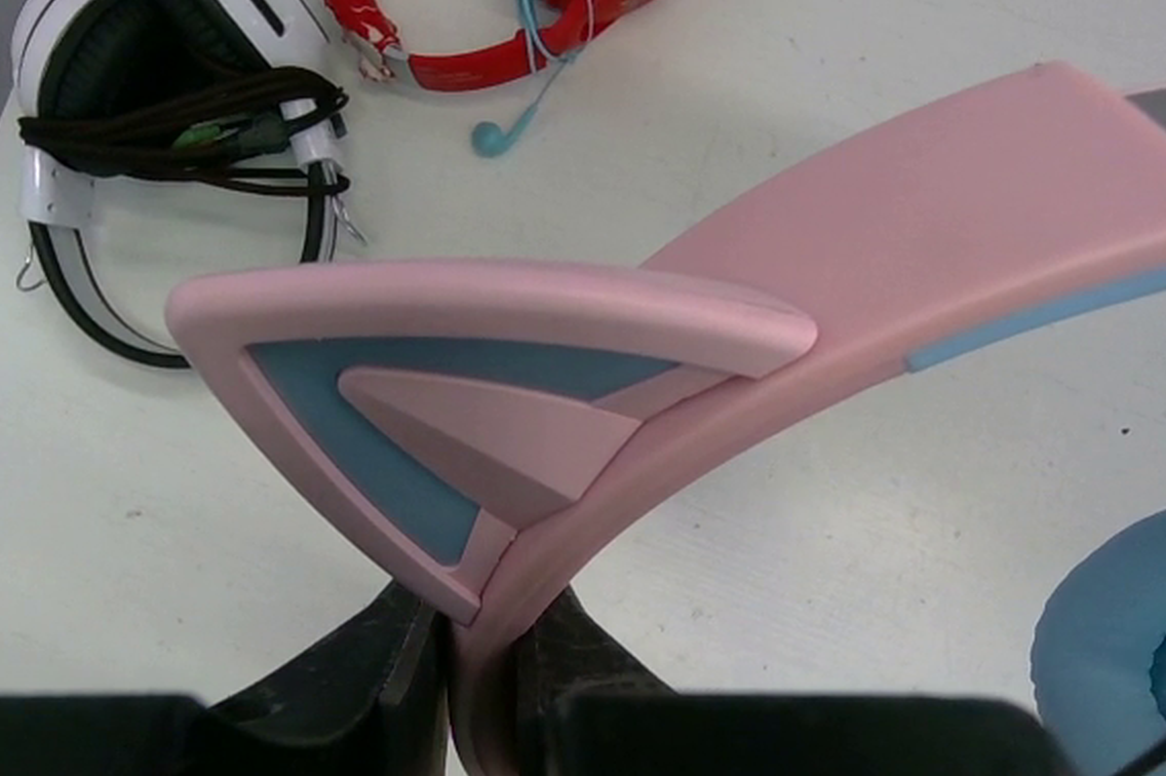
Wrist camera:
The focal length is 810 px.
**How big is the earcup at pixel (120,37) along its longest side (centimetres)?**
Approximately 7.0 cm.

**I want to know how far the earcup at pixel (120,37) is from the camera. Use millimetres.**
Approximately 343 mm.

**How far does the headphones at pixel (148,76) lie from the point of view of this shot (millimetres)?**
Approximately 353 mm.

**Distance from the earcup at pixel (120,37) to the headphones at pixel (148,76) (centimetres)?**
Approximately 1.7 cm.

